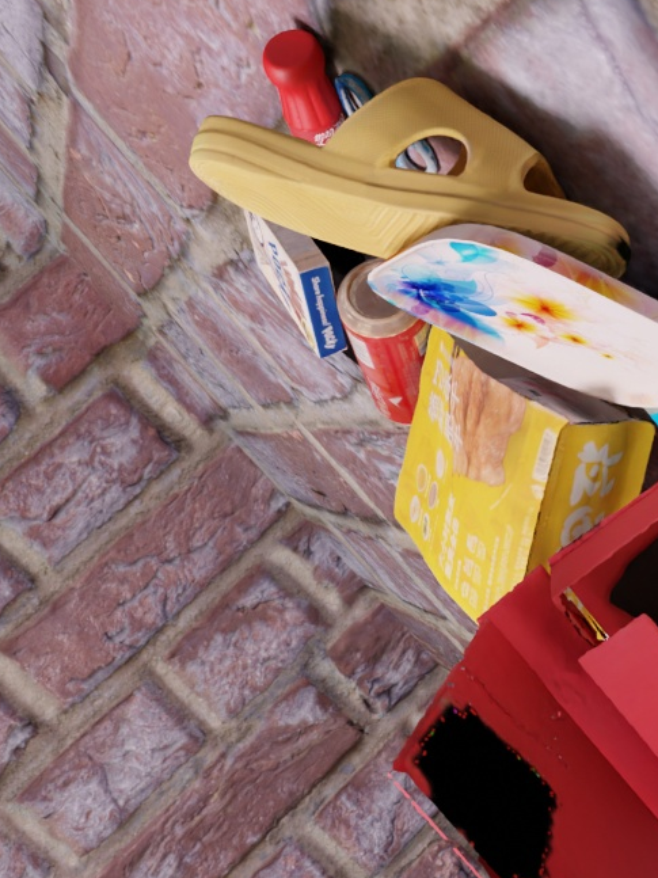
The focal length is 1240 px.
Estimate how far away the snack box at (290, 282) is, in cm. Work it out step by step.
Edge pixels: (245, 210), (340, 352)
True size ~ 13.2 cm
Apparent size = sqrt((340 - 245)**2 + (352 - 210)**2) = 171 px
Distance = focal length * true size / apparent size = 1240 * 13.2 / 171 = 95.7 cm
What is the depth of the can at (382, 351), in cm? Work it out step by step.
Edge pixels: (349, 272), (412, 419)
True size ~ 12.5 cm
Apparent size = sqrt((412 - 349)**2 + (419 - 272)**2) = 160 px
Distance = focal length * true size / apparent size = 1240 * 12.5 / 160 = 96.9 cm
